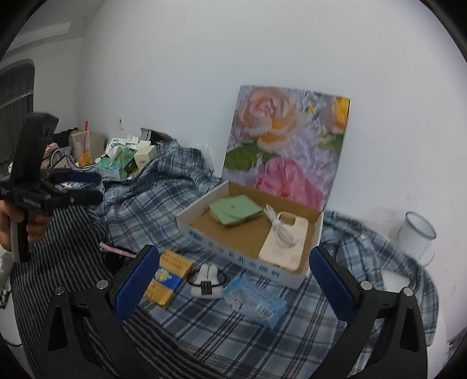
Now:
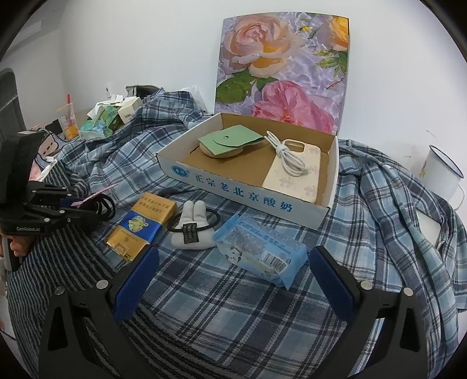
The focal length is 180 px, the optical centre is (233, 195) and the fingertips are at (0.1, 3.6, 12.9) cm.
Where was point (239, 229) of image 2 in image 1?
[242, 288]
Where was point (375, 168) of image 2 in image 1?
[350, 240]
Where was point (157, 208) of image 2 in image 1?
[178, 265]
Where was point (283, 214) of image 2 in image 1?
[272, 277]
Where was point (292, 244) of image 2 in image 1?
[277, 300]
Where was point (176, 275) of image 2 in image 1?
[193, 316]
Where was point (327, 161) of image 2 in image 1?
[312, 233]
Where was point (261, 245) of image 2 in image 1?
[256, 300]
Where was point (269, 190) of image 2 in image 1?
[264, 261]
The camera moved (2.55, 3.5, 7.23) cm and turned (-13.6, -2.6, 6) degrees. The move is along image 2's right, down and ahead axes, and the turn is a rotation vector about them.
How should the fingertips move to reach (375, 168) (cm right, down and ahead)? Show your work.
In image 1: (350, 240)
Lens distortion: too large to triangulate
Depth ≈ 20.3 cm
Right of the camera ≈ 21.0 cm
Down from the camera ≈ -4.0 cm
Offset = (right, down, depth) - fingertips = (21.0, -4.0, 20.3) - (0.1, 3.6, 12.9) = (20.9, -7.6, 7.4) cm
Would closing now pinch that exact spot? no
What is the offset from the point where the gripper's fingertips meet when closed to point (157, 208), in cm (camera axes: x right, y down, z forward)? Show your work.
In image 1: (178, 265)
Lens distortion: small
With the camera's turn undone = (178, 265) rotated by (13.6, 2.6, -6) degrees = (195, 223)
Shift in x = 195 - 157 = 38 px
Pixels from centre = 195 - 233 = -38 px
Depth = (focal length * move right - pixels from centre * move ahead) / shift = (180 * 2.55 - (-38) * 7.23) / 38 = (459 - (-274.74)) / 38 = 733.74 / 38 = 19.3 cm
Right of the camera ≈ -8.7 cm
Down from the camera ≈ 1.5 cm
Offset = (right, down, depth) - fingertips = (-8.7, 1.5, 19.3) - (0.1, 3.6, 12.9) = (-8.8, -2.1, 6.4) cm
Would closing now pinch that exact spot? no
